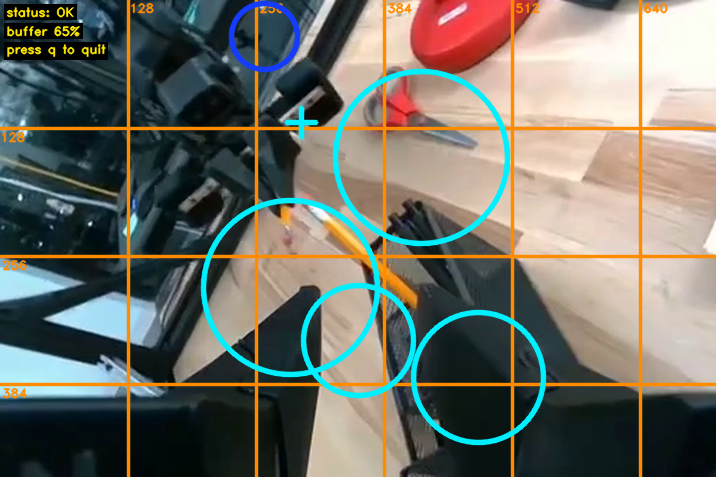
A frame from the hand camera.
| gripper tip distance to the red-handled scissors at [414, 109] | 0.391 m |
